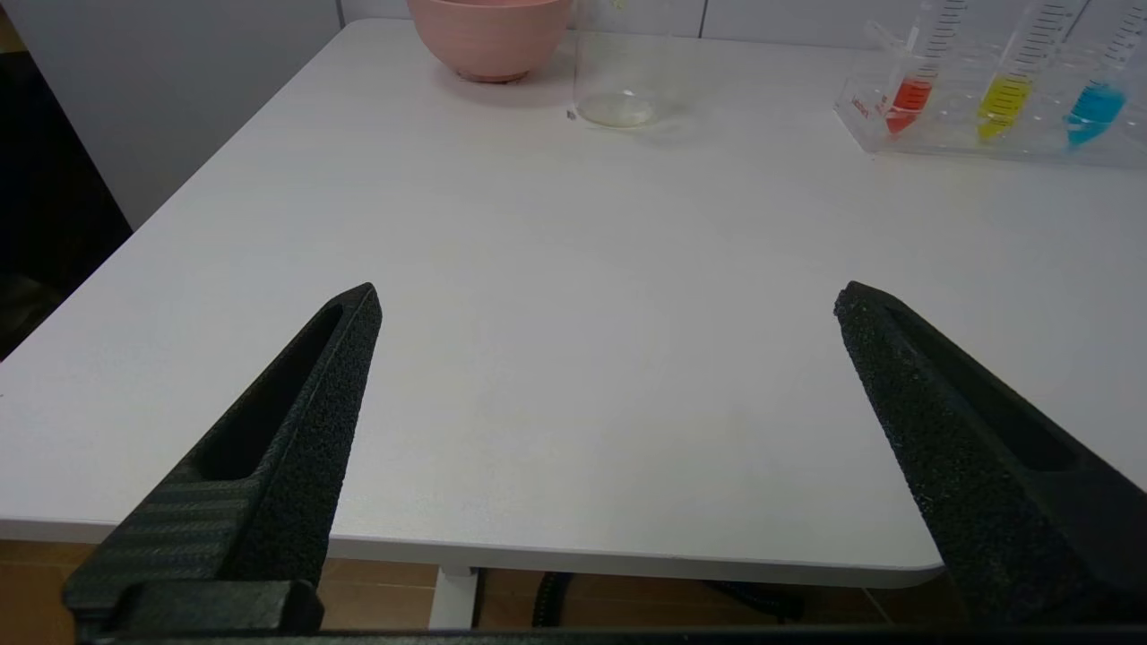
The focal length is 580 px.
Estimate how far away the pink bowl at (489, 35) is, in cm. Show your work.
True size ~ 11.8 cm
Edge pixels: (422, 42), (561, 42)
Size in pixels = 561 - 422 = 139 px
Depth = focal length * true size / size in pixels = 580 * 11.8 / 139 = 49.2 cm
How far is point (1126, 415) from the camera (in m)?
0.275
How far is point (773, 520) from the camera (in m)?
0.230
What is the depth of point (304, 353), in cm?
9.4
